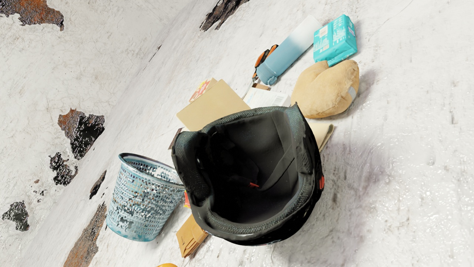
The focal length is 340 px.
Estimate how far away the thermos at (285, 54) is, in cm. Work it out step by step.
Opposite edges: (318, 21), (260, 80)
Real span across the line of sight ≈ 23.1 cm
Span in the image = √((318 - 260)² + (80 - 21)²) = 83 px
Depth = focal length × real span / span in the image = 340 × 23.1 / 83 = 94.6 cm
